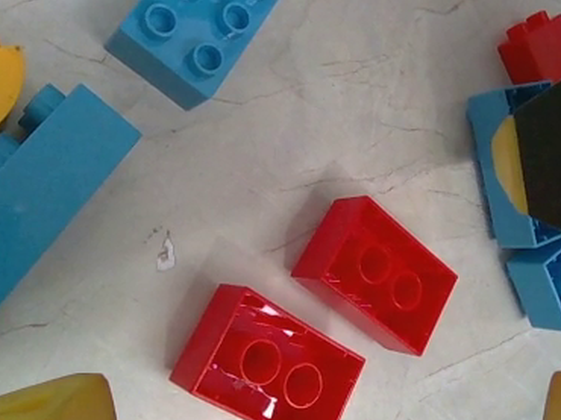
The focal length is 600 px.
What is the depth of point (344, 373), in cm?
18.3
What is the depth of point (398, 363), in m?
0.220
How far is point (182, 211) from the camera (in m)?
0.183
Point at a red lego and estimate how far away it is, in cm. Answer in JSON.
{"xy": [360, 263], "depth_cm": 18.9}
